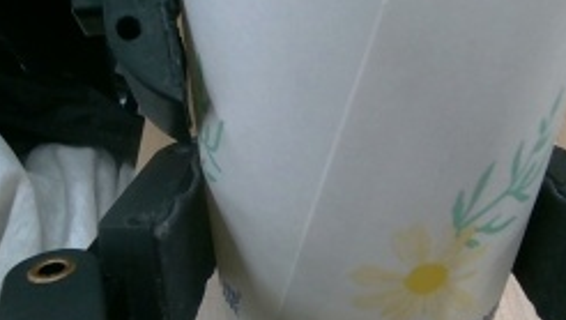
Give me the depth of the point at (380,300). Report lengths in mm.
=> 72 millimeters
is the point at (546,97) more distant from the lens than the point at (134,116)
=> no
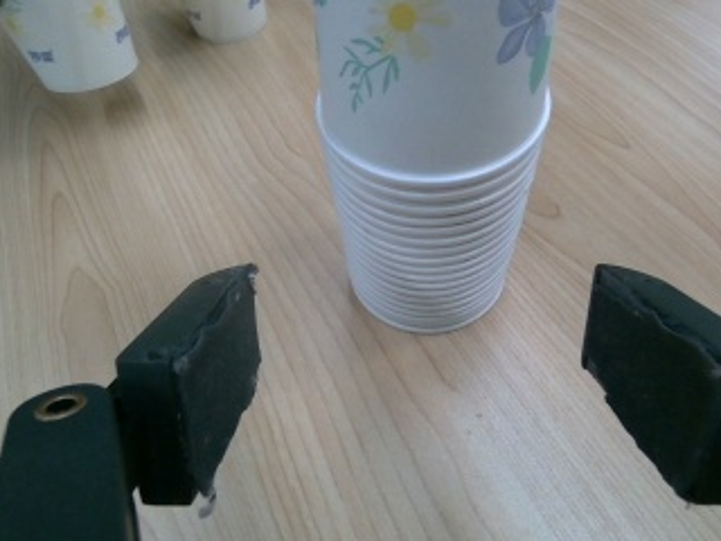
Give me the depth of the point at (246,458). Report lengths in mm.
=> 191 millimeters
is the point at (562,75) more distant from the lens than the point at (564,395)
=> yes
